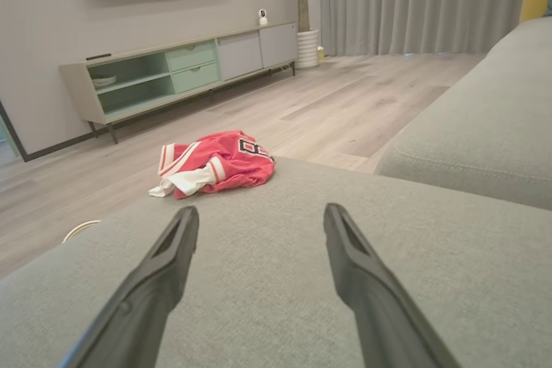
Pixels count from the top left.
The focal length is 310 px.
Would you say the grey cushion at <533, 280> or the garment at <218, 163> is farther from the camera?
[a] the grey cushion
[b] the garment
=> [b]
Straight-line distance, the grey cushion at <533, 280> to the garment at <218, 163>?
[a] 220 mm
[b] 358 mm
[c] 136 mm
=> [b]
